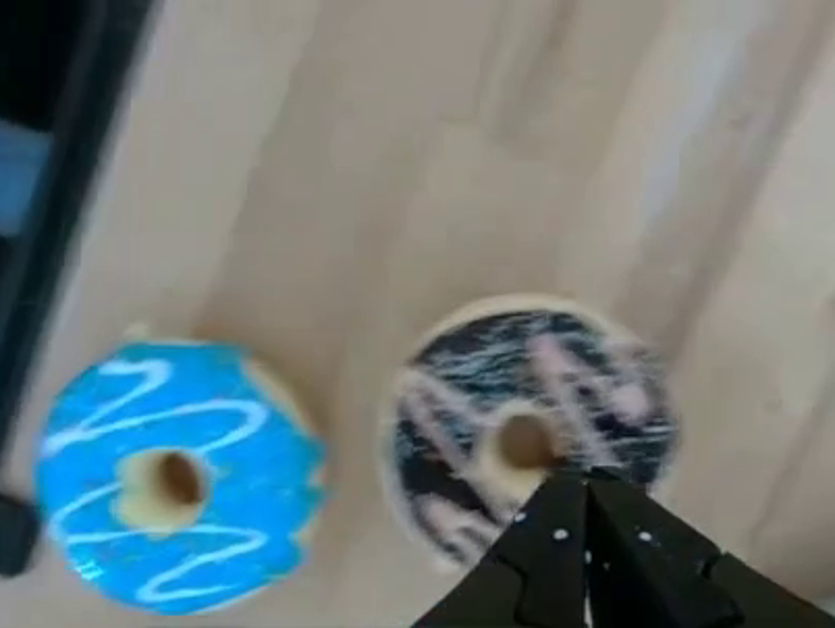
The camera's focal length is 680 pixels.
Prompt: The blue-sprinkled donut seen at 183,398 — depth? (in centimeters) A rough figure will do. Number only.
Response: 19

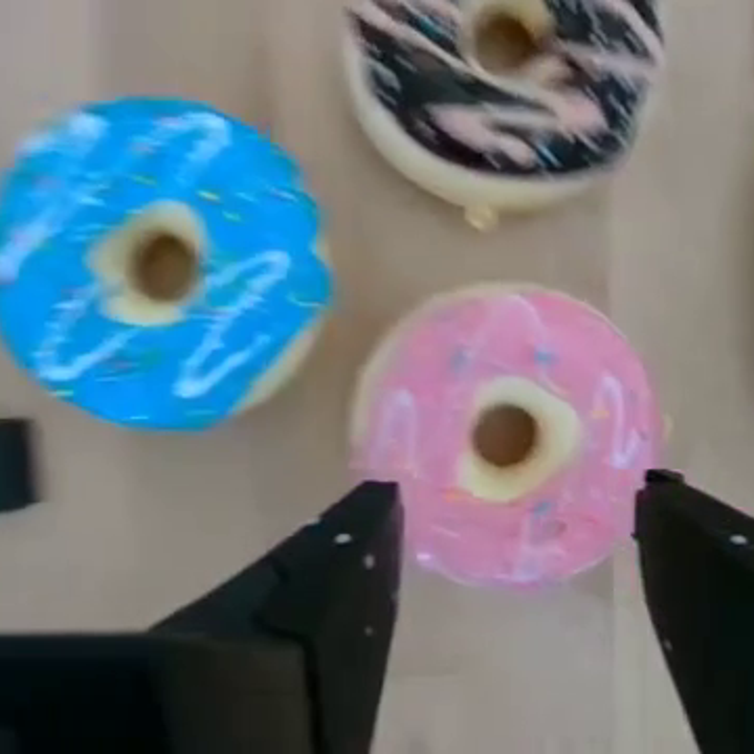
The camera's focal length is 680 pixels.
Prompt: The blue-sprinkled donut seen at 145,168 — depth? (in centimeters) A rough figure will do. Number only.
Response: 16

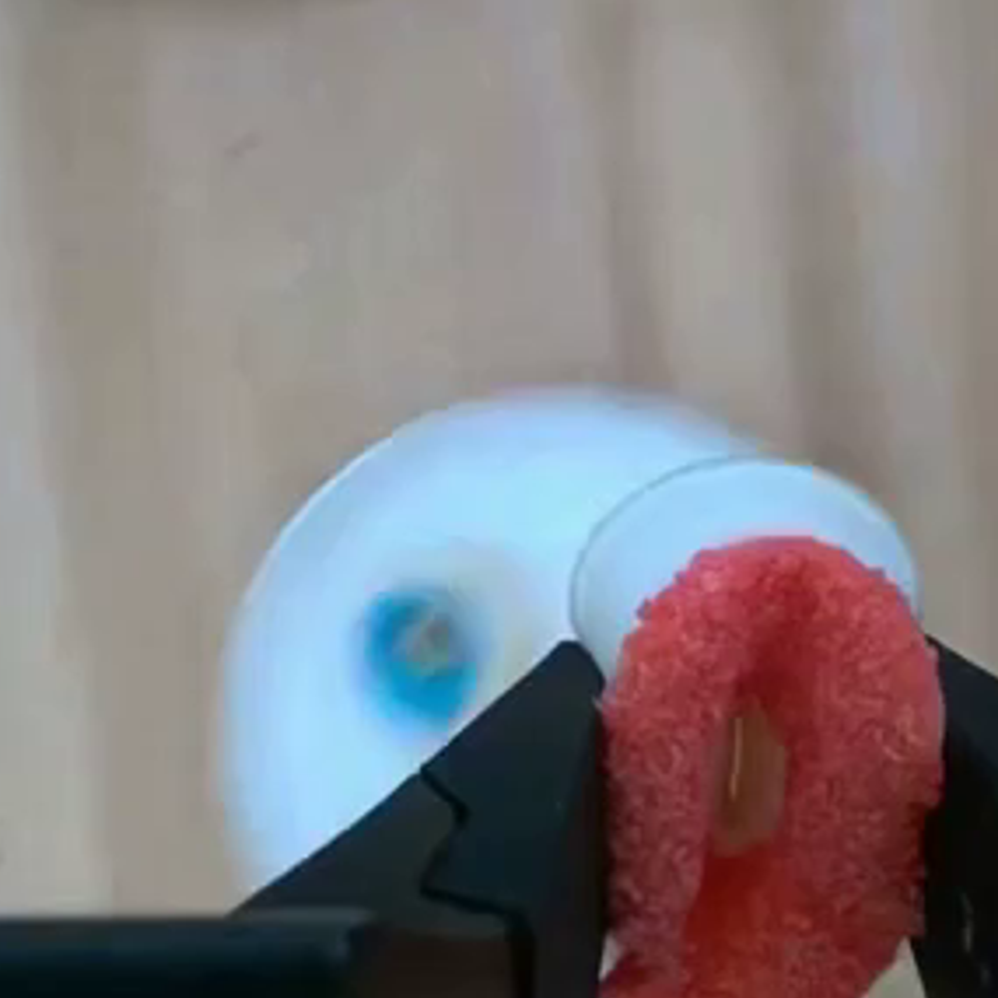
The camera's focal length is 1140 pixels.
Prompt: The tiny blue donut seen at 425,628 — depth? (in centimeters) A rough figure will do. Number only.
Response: 32

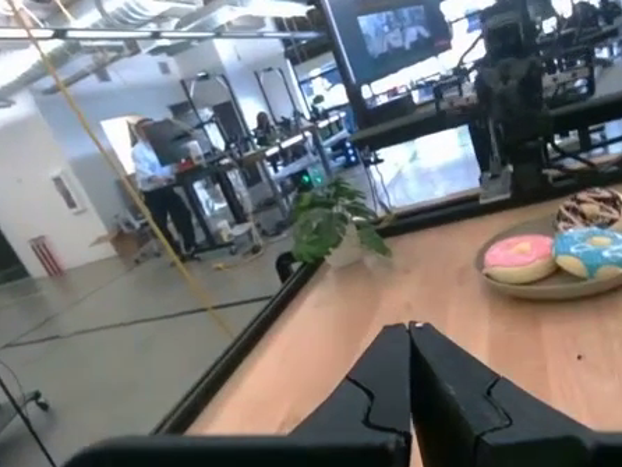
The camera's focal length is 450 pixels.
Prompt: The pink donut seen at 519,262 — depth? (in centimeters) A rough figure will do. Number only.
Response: 48

